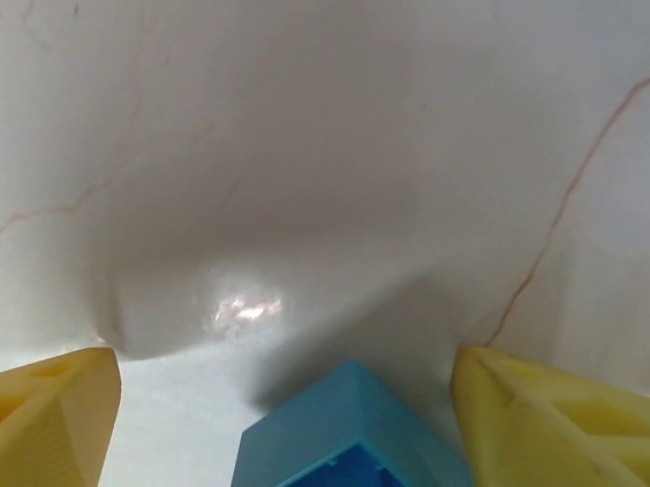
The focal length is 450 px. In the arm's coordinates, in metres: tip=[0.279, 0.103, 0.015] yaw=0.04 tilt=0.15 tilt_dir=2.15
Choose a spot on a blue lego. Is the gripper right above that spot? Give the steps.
Blue lego: pixel (350, 433)
Going straight down, the gripper lands at: (286, 366)
Gap right in the picture: about 0.012 m
Gap up in the picture: about 0.003 m
Picture right, in the arm's axes = (cos(yaw), sin(yaw)) = (cos(0.04), sin(0.04)) = (0.999, 0.040)
Picture up, in the arm's axes = (-sin(yaw), cos(yaw)) = (-0.040, 0.999)
Move = gap right * picture right + gap up * picture up = 0.012 * (0.999, 0.040) + 0.003 * (-0.040, 0.999) = (0.012, 0.003) m
Target = tip + move = (0.279, 0.103) + (0.012, 0.003) = (0.291, 0.106) m
Distance to move = sqrt(0.012^2 + 0.003^2) = 0.012 m
Lined up (within 0.02 m)? 0.012 < 0.02, so yes
